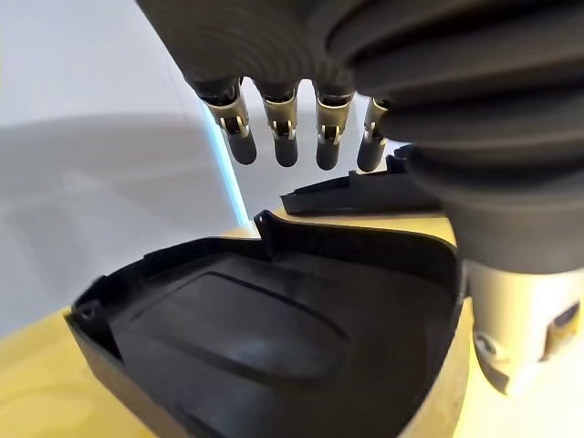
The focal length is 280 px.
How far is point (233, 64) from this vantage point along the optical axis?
0.083 meters

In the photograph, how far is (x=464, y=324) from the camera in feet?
0.457

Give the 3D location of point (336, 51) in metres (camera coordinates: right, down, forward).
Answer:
(0.008, -0.040, 0.062)

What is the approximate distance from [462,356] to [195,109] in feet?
2.610

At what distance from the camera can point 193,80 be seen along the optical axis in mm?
97

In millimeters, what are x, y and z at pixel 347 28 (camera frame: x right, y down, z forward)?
(10, -41, 57)

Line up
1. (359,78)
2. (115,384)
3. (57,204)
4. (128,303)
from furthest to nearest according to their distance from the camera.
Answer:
(57,204), (128,303), (115,384), (359,78)

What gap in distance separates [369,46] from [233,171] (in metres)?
0.825

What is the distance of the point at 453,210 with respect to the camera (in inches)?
2.83

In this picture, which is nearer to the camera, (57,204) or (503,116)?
(503,116)

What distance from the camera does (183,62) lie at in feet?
0.288

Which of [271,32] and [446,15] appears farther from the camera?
[271,32]

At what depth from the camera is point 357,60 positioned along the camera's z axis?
0.063 metres

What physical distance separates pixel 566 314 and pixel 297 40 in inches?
3.77

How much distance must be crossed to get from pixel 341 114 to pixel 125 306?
0.904ft

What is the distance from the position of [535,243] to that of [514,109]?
31 millimetres

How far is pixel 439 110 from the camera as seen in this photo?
2.25 inches

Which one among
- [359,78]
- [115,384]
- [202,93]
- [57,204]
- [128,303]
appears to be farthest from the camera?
[57,204]

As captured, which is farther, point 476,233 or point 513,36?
point 476,233

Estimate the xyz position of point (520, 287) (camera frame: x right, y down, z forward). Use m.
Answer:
(0.055, 0.013, 0.071)

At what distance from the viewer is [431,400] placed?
0.379 ft

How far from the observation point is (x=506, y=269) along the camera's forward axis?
71mm
